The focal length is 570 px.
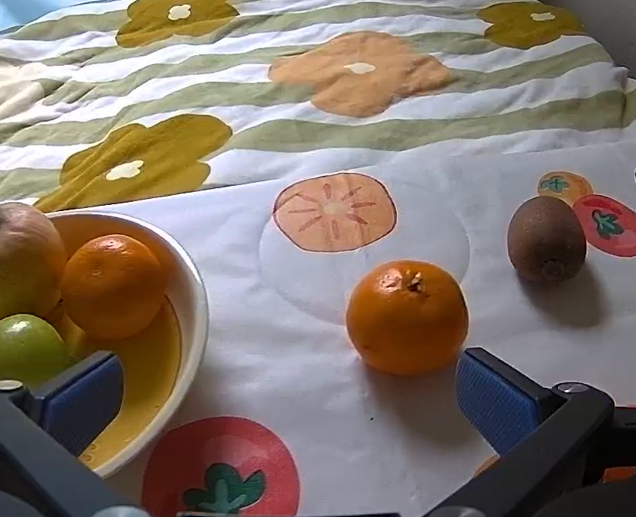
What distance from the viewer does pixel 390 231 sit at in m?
0.369

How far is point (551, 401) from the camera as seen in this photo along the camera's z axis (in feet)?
0.335

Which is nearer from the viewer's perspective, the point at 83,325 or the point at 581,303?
the point at 83,325

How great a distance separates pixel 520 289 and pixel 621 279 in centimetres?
7.1

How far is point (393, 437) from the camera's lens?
267 millimetres

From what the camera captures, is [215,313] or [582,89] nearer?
[215,313]

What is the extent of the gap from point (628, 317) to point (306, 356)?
0.636 ft

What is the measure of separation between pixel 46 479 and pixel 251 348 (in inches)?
9.44

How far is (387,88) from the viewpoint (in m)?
0.845

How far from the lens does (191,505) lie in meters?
0.244

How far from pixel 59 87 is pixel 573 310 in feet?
3.159

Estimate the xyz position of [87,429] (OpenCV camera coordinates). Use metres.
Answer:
(-0.052, 0.040, 0.120)

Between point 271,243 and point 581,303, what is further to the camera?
point 271,243

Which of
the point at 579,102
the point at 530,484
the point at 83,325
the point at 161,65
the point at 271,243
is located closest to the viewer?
the point at 530,484

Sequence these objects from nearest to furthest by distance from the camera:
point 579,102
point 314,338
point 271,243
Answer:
1. point 314,338
2. point 271,243
3. point 579,102

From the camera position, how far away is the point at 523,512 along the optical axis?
6.8cm

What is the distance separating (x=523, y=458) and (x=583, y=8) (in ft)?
4.508

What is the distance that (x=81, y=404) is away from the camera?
0.384 ft

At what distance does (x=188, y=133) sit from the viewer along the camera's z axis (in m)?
0.775

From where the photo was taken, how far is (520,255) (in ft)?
1.056

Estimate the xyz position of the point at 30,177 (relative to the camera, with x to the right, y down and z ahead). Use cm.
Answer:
(-42.1, -11.5, 75.9)

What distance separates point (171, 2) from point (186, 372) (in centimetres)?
109.1

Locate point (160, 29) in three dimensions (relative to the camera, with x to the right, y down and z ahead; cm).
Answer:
(-31.7, -46.3, 106.3)
